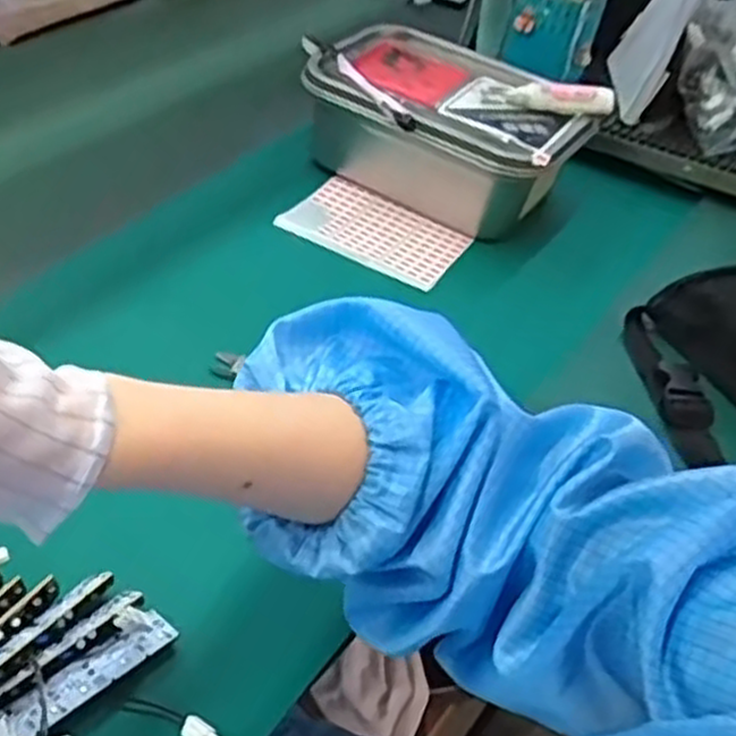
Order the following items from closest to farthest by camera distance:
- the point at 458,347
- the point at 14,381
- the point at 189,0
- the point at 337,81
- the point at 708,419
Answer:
the point at 14,381 → the point at 458,347 → the point at 708,419 → the point at 337,81 → the point at 189,0

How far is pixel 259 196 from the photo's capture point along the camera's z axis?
0.831 m

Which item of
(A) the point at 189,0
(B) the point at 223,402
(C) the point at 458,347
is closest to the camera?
(B) the point at 223,402

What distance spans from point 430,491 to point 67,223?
0.651 m

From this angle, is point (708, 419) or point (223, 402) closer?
point (223, 402)

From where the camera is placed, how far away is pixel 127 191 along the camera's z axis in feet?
2.951

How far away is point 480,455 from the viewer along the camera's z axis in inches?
13.90

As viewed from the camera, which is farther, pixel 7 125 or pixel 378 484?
pixel 7 125

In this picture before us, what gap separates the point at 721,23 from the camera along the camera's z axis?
87.1cm

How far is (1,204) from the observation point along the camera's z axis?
839 mm

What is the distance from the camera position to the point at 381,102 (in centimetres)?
73.5

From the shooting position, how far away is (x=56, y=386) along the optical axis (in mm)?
278

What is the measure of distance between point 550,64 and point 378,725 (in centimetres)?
68.4

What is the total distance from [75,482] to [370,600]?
174 mm

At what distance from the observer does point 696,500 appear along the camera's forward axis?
35.0cm

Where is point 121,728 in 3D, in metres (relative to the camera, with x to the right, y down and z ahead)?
(-0.120, 0.176, 0.385)

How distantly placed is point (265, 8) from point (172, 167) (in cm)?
40.7

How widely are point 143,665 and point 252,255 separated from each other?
494 mm

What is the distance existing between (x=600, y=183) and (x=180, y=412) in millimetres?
667

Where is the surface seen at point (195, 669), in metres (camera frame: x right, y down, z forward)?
(-0.091, 0.160, 0.427)

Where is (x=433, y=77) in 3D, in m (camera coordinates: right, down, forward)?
(0.056, -0.263, 0.820)

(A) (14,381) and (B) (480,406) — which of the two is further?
(B) (480,406)

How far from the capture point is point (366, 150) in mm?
787
